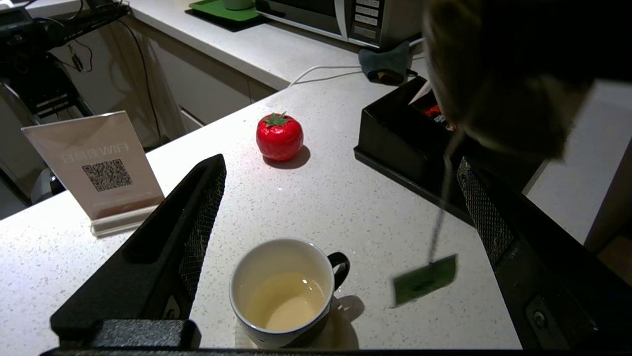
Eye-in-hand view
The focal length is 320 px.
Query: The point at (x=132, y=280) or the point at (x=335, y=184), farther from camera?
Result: point at (x=335, y=184)
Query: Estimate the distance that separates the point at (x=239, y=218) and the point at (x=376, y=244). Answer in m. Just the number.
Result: 0.193
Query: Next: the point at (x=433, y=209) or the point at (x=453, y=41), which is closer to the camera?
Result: point at (x=453, y=41)
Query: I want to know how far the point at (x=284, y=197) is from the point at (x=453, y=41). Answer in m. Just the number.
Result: 0.432
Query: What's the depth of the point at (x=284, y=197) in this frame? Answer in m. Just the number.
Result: 0.481
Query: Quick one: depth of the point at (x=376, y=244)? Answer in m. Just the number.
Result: 0.420
